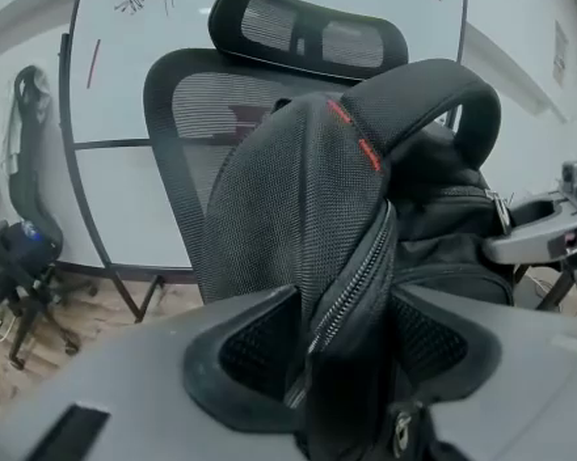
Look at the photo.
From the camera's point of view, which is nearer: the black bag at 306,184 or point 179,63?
The black bag at 306,184.
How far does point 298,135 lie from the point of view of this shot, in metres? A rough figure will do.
0.10 metres.
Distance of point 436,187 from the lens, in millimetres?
131 millimetres.
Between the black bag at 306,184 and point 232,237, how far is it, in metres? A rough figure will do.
0.05 metres.
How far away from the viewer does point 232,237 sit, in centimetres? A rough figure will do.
12 centimetres.
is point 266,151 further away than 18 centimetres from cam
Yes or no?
No.
